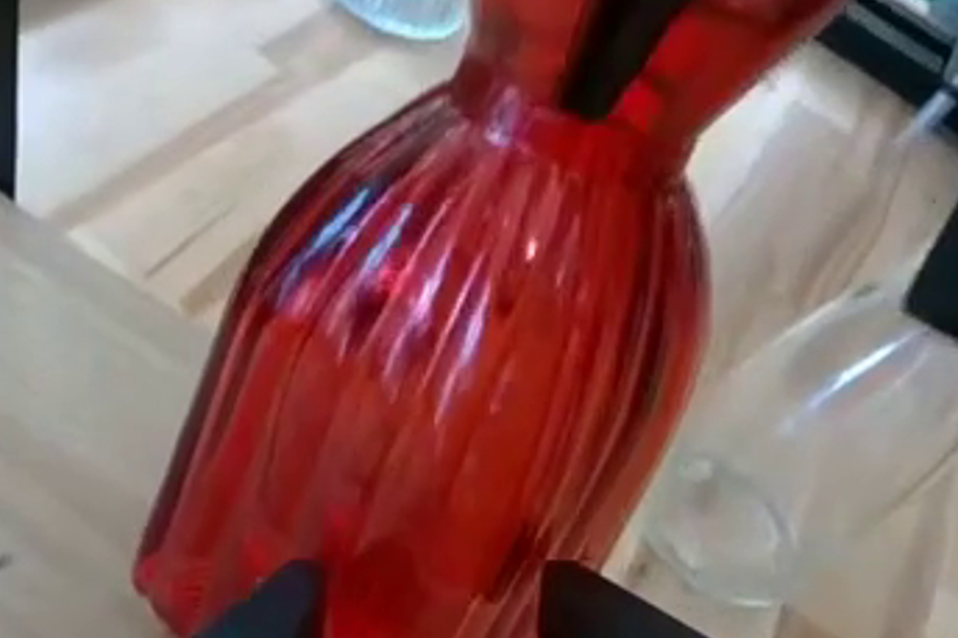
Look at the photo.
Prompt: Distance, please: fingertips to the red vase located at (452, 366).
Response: 1.2 in

